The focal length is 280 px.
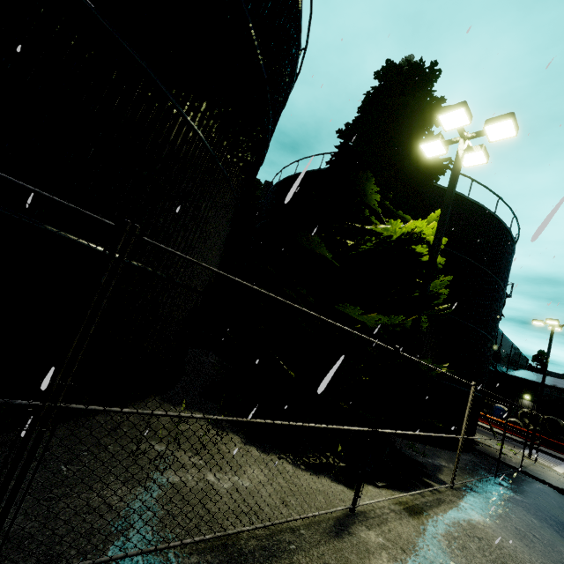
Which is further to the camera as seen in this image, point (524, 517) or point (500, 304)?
point (500, 304)

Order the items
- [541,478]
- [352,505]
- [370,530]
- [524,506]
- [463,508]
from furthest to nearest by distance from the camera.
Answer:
[541,478]
[524,506]
[463,508]
[352,505]
[370,530]

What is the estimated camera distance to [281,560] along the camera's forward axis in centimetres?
357

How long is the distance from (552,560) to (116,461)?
981cm

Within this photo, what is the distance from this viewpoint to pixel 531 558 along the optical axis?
609 centimetres

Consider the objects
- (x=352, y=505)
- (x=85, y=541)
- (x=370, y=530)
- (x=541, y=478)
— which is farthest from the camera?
(x=541, y=478)

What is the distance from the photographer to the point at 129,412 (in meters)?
2.71

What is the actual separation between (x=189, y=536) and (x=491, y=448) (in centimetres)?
2100

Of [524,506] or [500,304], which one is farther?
[500,304]

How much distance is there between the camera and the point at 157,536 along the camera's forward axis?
10.7 feet

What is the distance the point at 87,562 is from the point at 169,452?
8.23ft

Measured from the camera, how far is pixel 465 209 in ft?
47.5

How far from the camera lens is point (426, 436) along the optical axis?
508 inches

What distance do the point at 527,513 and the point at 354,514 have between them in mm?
7610

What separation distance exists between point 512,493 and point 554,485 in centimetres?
609

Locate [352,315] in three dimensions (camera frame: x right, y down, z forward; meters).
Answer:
(1.99, 0.95, 7.93)

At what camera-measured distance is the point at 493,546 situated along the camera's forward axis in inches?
235

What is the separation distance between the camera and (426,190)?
14344mm

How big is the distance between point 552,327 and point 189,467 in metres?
27.6

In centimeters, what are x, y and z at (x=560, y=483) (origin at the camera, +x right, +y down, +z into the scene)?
(1393, 1009, 1413)

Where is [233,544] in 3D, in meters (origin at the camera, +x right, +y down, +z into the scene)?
(-0.60, 3.30, 3.55)

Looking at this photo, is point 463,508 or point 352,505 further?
point 463,508

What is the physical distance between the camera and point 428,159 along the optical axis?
959 centimetres
